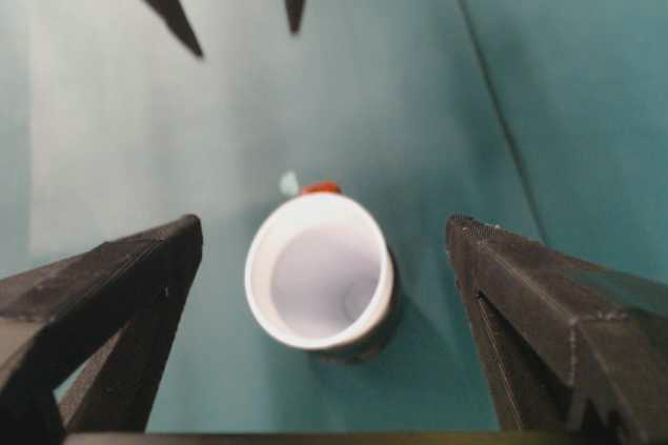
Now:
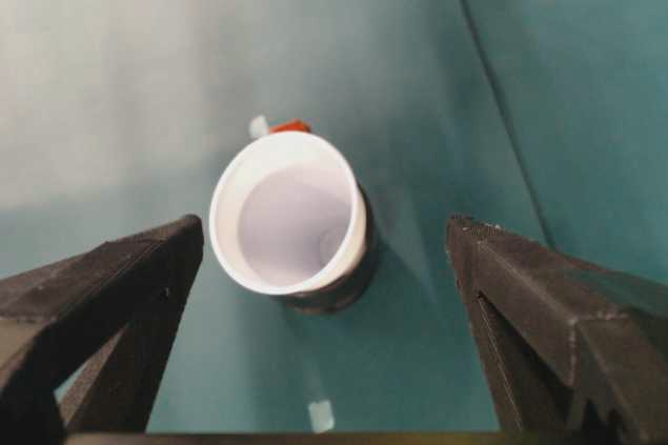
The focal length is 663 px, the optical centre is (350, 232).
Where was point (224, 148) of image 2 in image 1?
[257, 204]
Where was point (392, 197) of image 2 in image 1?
[416, 254]
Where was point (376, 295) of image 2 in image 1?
[399, 347]
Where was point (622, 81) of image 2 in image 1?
[635, 147]
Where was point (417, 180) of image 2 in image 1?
[439, 238]
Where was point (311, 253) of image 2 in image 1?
[339, 309]
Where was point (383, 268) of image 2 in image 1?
[406, 322]
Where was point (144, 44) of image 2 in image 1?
[184, 105]
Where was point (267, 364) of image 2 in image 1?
[294, 412]
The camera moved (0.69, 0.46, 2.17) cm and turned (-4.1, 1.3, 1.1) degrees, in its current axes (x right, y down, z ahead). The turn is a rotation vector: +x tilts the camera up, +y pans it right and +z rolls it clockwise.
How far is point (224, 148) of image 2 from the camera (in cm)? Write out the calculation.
Same point in image 1: (257, 204)
Lens distortion: small
With the camera's turn undone = (257, 204) rotated by (4.1, -1.3, -1.1) degrees = (240, 158)
Parallax in x = 240 - 224 = 16 px
Pixels from centre = 240 - 350 = -110 px
Depth = (focal length × move right - pixels from centre × move ahead) / parallax = (663 × 0.69 - (-110) × 2.17) / 16 = (457.47 - (-238.7)) / 16 = 696.17 / 16 = 43.5 cm
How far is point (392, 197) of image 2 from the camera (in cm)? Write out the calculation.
Same point in image 1: (416, 254)
Lens distortion: small
With the camera's turn undone = (416, 254) rotated by (4.1, -1.3, -1.1) degrees = (401, 205)
Parallax in x = 401 - 392 = 9 px, too small to triangulate
Depth ≈ 40.8 cm
